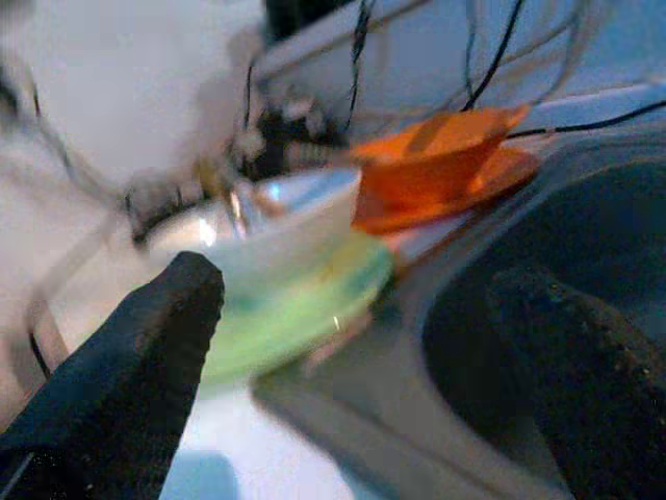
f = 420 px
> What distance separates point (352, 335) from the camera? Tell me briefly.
It's roughly 24.2 cm from the lens.
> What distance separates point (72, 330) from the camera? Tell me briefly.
It's roughly 41.8 cm from the lens.
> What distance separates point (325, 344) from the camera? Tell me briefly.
It's roughly 23.8 cm from the lens.
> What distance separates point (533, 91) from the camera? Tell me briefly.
It's roughly 49.8 cm from the lens.
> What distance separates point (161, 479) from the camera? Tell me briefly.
It's roughly 7.1 cm from the lens.
